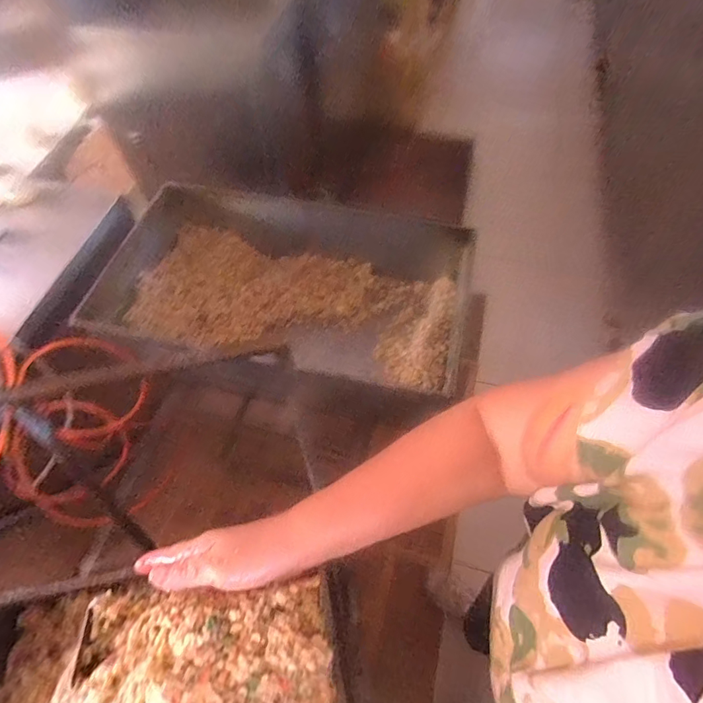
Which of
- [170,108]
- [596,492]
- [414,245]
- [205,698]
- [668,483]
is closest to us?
[668,483]

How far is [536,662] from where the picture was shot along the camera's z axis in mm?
290

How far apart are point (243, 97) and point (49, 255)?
2.078 feet

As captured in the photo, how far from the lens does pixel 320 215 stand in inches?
42.06

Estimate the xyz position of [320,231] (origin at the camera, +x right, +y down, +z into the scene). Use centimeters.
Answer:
(-7.9, -31.0, 110.0)

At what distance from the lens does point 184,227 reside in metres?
1.046

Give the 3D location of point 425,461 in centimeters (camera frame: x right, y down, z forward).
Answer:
(6.3, 9.4, 36.4)

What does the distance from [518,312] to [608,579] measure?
0.937m

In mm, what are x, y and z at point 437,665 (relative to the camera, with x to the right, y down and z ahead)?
(212, 777, 1053)

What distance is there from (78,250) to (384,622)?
1207 millimetres

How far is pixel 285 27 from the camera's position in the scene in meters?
1.039

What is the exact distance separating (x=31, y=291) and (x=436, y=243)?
0.936 m

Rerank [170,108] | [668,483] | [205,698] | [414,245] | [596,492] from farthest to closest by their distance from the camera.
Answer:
[170,108] → [414,245] → [205,698] → [596,492] → [668,483]

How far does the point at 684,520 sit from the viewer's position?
20.6cm

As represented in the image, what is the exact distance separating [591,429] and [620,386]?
33 millimetres

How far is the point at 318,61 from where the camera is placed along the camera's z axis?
1044 millimetres

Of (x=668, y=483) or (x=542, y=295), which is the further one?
(x=542, y=295)

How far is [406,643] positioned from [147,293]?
1075 mm

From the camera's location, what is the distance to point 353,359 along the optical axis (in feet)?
3.322

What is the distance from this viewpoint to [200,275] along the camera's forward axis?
1.060 metres

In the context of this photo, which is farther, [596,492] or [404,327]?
[404,327]

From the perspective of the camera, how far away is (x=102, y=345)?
0.872 meters

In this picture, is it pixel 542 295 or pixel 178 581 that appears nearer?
pixel 178 581
